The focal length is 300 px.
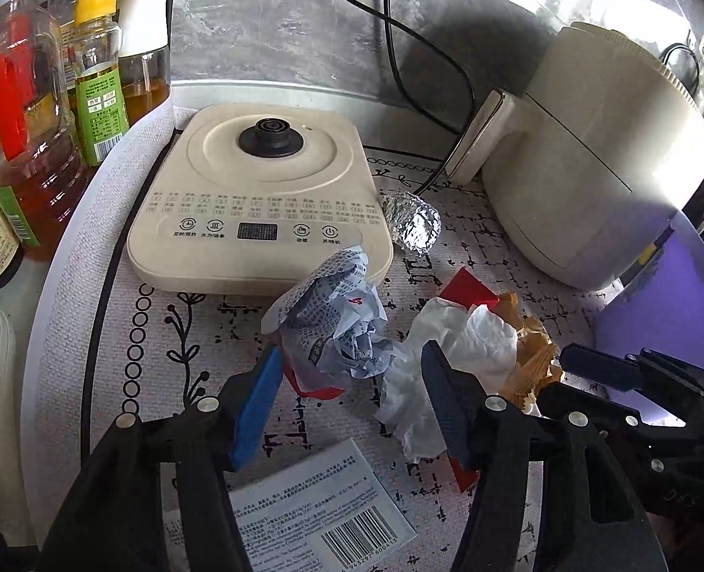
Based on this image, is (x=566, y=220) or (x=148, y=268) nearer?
(x=148, y=268)

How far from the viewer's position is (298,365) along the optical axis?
0.411 feet

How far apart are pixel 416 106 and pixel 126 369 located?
0.36 m

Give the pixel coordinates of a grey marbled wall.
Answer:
(274, 16)

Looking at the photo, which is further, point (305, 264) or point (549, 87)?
point (549, 87)

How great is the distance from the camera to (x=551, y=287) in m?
0.26

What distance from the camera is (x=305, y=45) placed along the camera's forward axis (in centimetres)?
23.0

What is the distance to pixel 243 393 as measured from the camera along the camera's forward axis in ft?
0.28

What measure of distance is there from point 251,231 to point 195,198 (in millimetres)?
49

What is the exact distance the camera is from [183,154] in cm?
19.4

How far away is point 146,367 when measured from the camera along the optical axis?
132mm

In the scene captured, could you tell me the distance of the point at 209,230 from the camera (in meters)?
0.16

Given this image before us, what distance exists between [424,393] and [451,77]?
1.112ft

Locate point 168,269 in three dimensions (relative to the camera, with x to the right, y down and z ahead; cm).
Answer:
(-10.1, -0.8, 14.1)

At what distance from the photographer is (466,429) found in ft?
0.23

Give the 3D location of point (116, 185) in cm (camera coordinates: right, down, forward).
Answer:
(-18.3, -7.5, 16.8)

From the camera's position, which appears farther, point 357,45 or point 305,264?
point 357,45

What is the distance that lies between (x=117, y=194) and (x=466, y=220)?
0.32 meters
